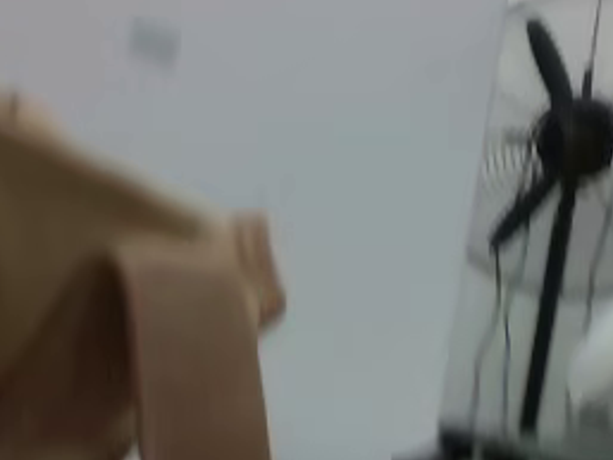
[INFO] camera range to pixel x=75, y=96: 961 mm
[INFO] pixel x=223, y=22 distance to camera: 951 mm
[INFO] direct distance pixel x=361, y=75–pixel x=356, y=46: 18 mm
[INFO] pixel x=401, y=189 distance from viewpoint: 951 mm
[INFO] estimated depth of pixel x=344, y=311: 959 mm
[INFO] pixel x=223, y=22 → pixel x=401, y=189 length: 158 mm
